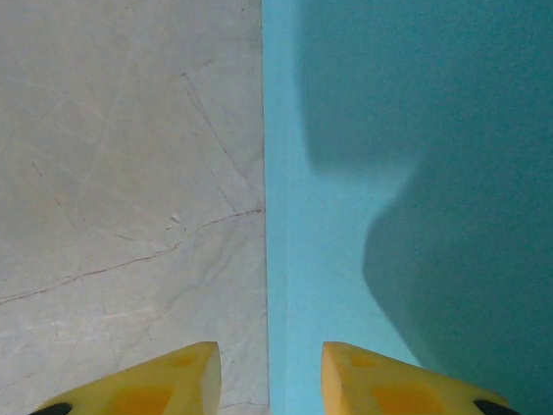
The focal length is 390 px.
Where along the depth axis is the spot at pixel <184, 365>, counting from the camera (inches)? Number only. 3.0
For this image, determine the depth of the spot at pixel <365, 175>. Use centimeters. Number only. 9.2
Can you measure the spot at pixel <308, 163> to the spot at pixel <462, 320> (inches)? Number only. 2.4
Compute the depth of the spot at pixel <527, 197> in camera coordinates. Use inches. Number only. 2.3
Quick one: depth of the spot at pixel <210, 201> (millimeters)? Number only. 140
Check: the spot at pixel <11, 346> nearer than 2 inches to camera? no
